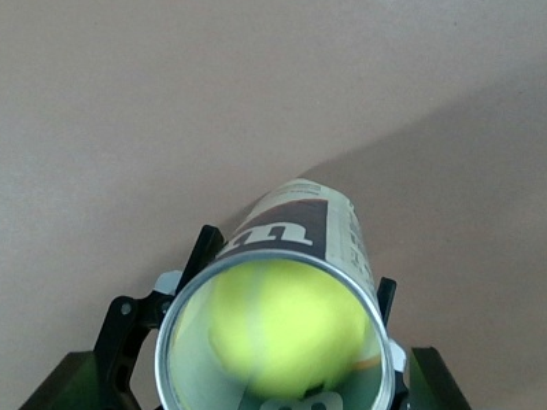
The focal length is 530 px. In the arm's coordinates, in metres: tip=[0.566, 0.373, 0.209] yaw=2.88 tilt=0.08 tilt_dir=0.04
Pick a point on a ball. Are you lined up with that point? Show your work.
Ball: pixel (278, 325)
Going straight down, the gripper lands at: (263, 325)
Error right in the image ~ 0.005 m
Error up in the image ~ -0.001 m
Image right, in the arm's axes = (cos(yaw), sin(yaw)) = (cos(2.88), sin(2.88)) = (-0.966, 0.259)
Image up, in the arm's axes = (-sin(yaw), cos(yaw)) = (-0.259, -0.966)
Move = error right * image right + error up * image up = 0.005 * (-0.966, 0.259) + (-0.001) * (-0.259, -0.966) = (-0.005, 0.002) m
Goal = tip + move = (0.566, 0.373) + (-0.005, 0.002) = (0.561, 0.375) m
Length of the move = sqrt((-0.005)**2 + 0.002**2) = 0.005 m
Lined up (within 0.02 m)? 0.005 < 0.02, so yes
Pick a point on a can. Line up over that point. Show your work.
Can: pixel (273, 364)
Going straight down, the gripper lands at: (263, 325)
Error right in the image ~ 0.003 m
Error up in the image ~ -0.015 m
Image right, in the arm's axes = (cos(yaw), sin(yaw)) = (cos(2.88), sin(2.88)) = (-0.966, 0.259)
Image up, in the arm's axes = (-sin(yaw), cos(yaw)) = (-0.259, -0.966)
Move = error right * image right + error up * image up = 0.003 * (-0.966, 0.259) + (-0.015) * (-0.259, -0.966) = (0.001, 0.015) m
Goal = tip + move = (0.566, 0.373) + (0.001, 0.015) = (0.567, 0.388) m
Length of the move = sqrt(0.001**2 + 0.015**2) = 0.015 m
Lined up already (within 0.02 m)? 0.015 < 0.02, so yes
